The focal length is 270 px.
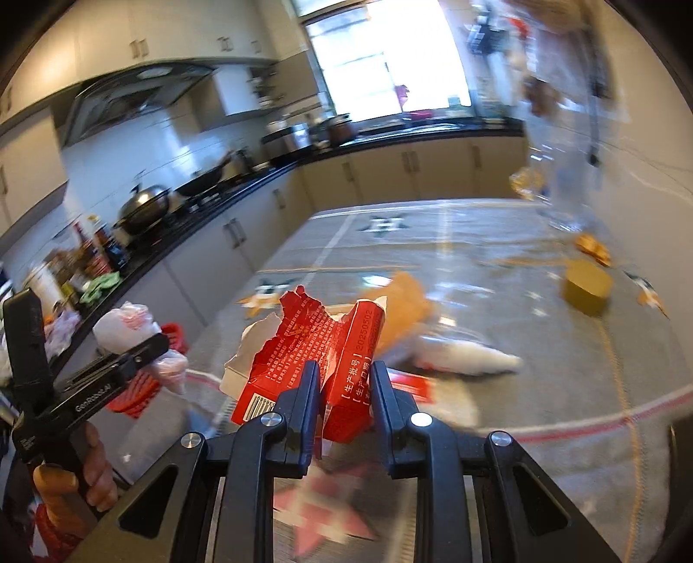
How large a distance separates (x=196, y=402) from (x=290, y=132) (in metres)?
1.71

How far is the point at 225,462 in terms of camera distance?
61 mm

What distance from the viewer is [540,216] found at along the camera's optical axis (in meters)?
0.40

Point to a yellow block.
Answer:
(586,283)

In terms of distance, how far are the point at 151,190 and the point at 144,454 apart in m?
1.16

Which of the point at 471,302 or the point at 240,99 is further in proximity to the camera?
the point at 240,99

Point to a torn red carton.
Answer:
(329,347)

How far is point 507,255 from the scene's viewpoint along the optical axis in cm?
33.8

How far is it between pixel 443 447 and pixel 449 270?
0.32 meters

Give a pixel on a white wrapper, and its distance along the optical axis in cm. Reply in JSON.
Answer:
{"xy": [467, 360], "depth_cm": 20.8}

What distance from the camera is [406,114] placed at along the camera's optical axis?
59.28 inches

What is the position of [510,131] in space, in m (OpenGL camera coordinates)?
(0.913, 0.909, -1.012)

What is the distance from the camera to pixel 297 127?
1494 millimetres

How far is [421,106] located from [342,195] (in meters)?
0.97

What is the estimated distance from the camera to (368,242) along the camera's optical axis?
0.47 meters

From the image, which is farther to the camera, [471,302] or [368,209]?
[368,209]

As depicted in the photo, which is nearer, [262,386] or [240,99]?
[262,386]

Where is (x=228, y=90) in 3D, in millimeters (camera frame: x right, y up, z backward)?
(-742, 1373, -1222)

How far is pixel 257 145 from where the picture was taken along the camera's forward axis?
1.92 metres

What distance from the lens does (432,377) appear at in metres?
0.22
